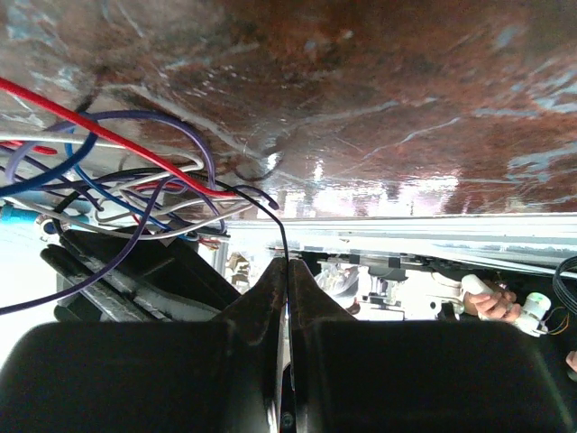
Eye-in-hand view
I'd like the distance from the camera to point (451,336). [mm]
approx. 32 mm
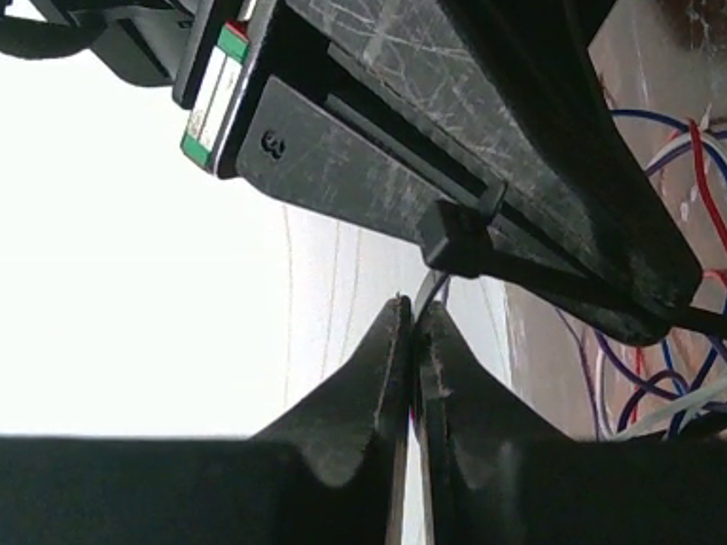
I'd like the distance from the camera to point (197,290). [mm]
approx. 720 mm
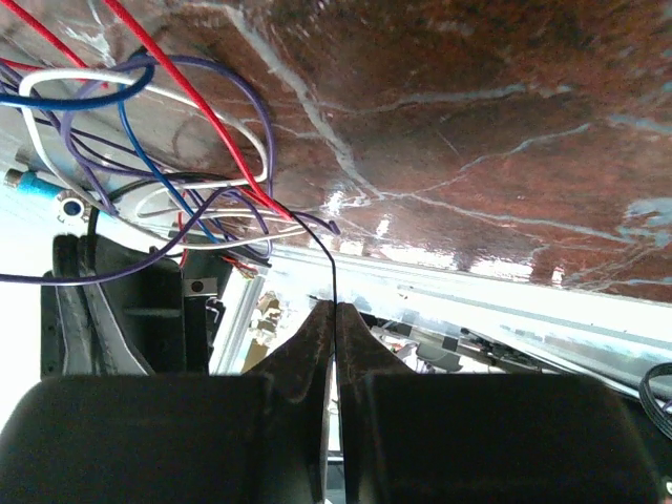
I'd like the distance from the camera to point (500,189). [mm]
approx. 107 mm
